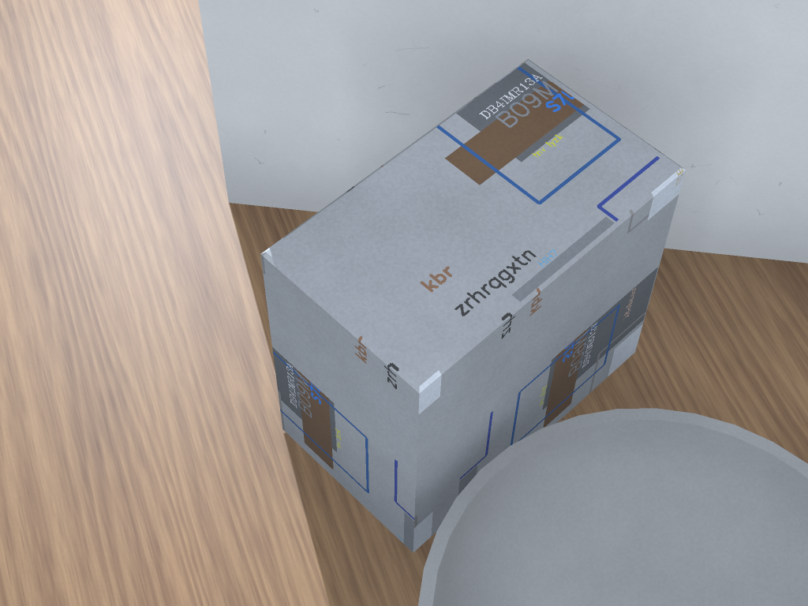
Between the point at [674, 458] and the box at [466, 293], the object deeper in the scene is the point at [674, 458].
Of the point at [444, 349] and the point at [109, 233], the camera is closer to the point at [444, 349].
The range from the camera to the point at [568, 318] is 30 centimeters.
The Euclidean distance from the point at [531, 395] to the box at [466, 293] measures 5 centimeters.
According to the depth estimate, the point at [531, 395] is 31 centimeters from the camera.
